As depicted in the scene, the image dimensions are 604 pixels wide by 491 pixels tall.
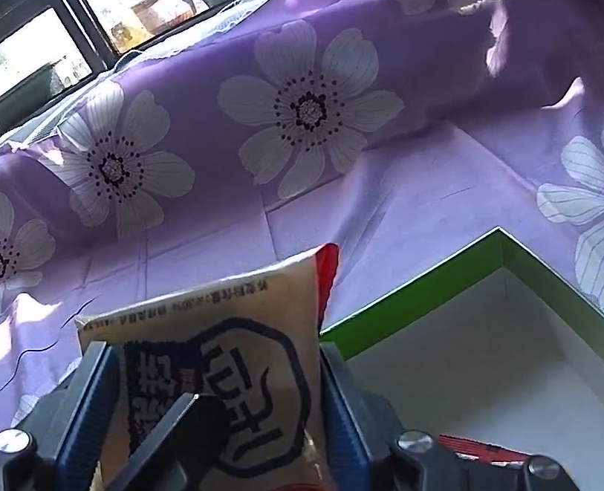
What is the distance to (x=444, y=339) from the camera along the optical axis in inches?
12.26

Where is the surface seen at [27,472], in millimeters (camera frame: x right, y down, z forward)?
(-47, 41, 63)

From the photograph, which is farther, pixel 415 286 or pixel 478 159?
pixel 478 159

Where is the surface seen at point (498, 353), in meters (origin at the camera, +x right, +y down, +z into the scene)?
(0.137, 0.072, 0.288)

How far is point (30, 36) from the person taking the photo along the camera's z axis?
3.394ft

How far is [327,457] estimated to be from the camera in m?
0.099

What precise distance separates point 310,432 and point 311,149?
0.512 meters

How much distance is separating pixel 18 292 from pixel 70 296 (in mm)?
123

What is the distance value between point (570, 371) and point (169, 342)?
0.859 ft

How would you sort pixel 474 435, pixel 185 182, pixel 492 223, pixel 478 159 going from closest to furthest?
1. pixel 474 435
2. pixel 492 223
3. pixel 478 159
4. pixel 185 182

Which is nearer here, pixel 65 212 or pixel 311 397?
pixel 311 397

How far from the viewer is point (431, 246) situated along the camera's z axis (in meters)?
0.392

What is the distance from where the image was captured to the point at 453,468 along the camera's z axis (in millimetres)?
72

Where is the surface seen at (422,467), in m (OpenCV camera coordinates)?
(0.023, 0.039, 0.072)

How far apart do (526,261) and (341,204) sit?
241 mm

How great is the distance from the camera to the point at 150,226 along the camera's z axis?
617 mm

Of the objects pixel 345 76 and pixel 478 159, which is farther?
pixel 345 76

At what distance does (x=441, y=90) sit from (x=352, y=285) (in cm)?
28.8

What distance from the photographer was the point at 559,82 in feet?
1.584

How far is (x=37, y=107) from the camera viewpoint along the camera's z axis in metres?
1.171

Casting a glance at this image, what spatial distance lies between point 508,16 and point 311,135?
0.308 m

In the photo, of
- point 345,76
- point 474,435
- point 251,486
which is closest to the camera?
point 251,486

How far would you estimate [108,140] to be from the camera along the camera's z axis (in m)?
0.607
